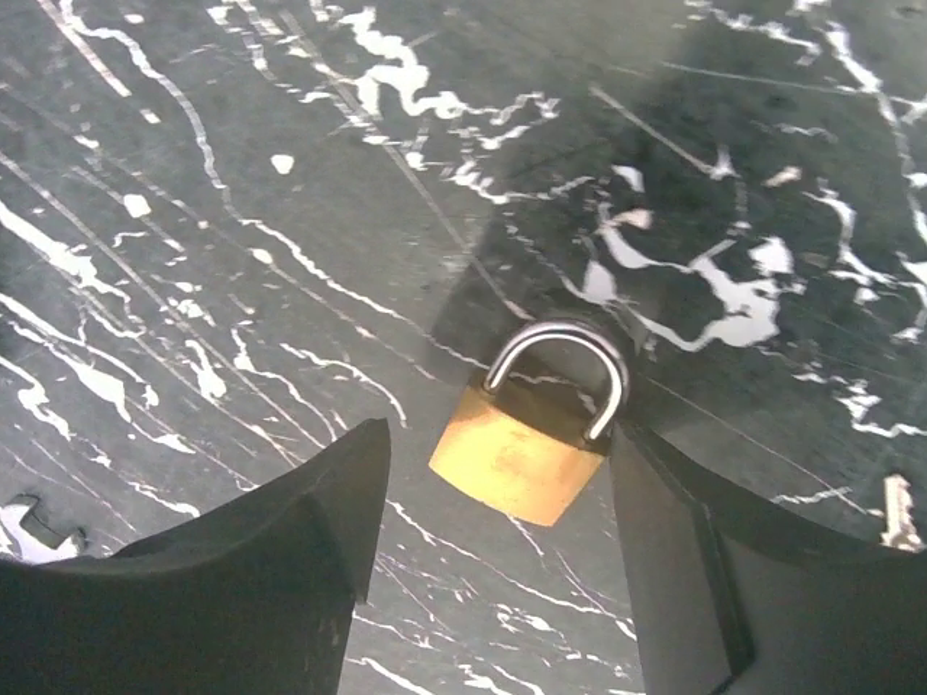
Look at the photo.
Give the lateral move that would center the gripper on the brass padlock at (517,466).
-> 1.0 cm right
